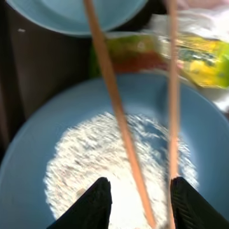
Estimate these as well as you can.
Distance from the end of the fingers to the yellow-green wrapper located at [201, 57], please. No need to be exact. 14 centimeters
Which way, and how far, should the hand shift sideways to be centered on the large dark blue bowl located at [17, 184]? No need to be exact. left: 9 centimeters
